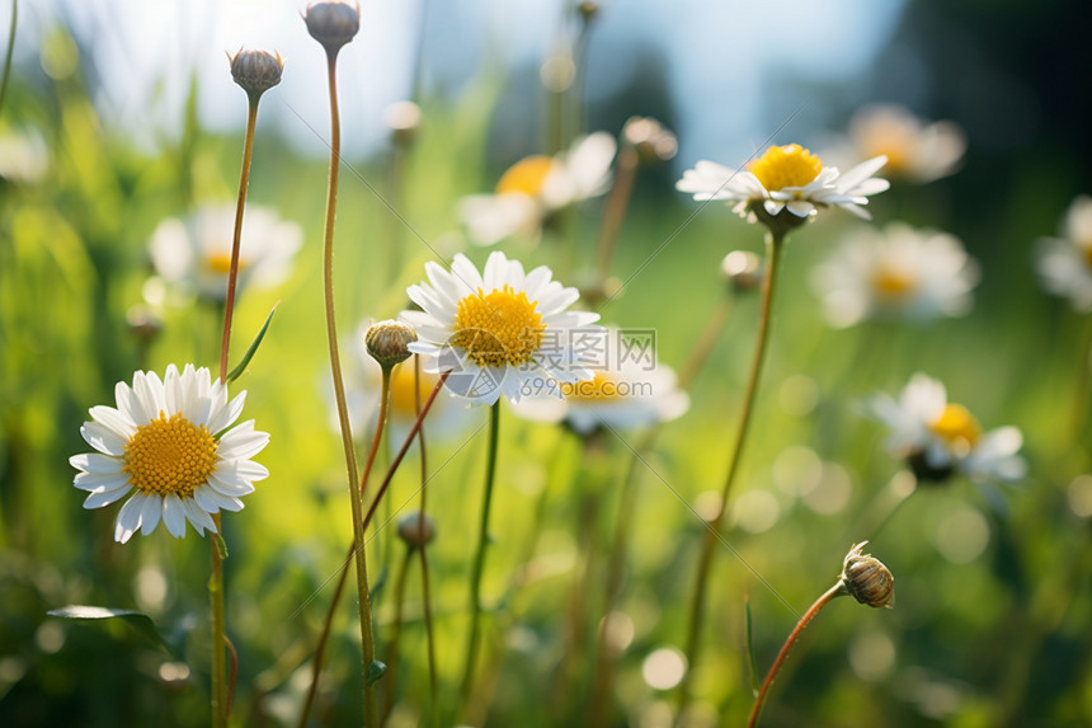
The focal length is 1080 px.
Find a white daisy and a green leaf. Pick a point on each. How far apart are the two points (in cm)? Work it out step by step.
White daisy: pixel (785, 184), depth ≈ 18.8 cm
Green leaf: pixel (122, 615), depth ≈ 15.5 cm
Offset in the image plane ≈ 12.2 cm
Depth offset = 18.8 - 15.5 = 3.3 cm
Distance = √(offset in the image plane² + depth offset²) = √(12.2² + 3.3²) = 12.6 cm
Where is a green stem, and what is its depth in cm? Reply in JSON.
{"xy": [732, 473], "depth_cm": 19.5}
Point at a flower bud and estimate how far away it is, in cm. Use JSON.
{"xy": [867, 578], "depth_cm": 16.1}
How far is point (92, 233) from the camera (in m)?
0.277
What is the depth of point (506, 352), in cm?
17.3
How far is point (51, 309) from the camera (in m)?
0.276
